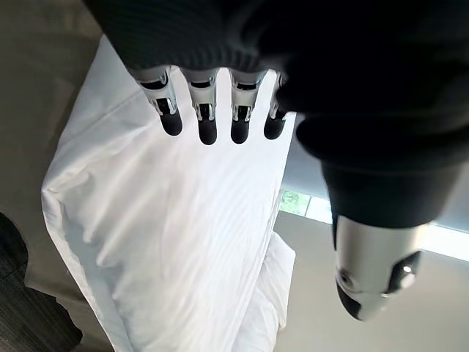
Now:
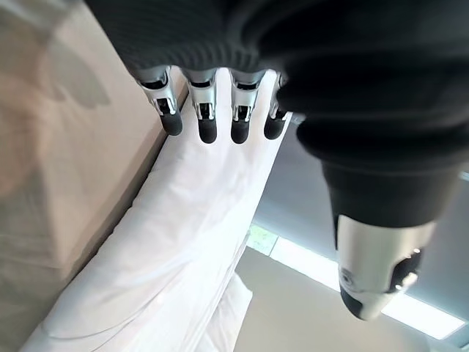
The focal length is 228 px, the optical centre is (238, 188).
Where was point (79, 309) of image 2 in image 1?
hidden
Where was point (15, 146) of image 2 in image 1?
out of view
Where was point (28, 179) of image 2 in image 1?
out of view
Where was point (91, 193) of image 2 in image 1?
out of view
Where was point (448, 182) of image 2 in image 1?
on the gripper
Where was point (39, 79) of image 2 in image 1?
out of view
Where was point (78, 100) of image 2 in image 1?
out of view
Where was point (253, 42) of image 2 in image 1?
on the gripper
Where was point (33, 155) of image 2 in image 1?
out of view
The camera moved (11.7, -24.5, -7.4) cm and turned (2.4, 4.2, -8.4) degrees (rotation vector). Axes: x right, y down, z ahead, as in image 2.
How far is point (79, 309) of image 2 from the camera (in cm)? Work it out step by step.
In image 1: hidden, so can't triangulate
Depth ~ 23.3 cm
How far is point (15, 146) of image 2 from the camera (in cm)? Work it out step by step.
In image 1: out of view, so can't triangulate
Depth ~ 15.9 cm
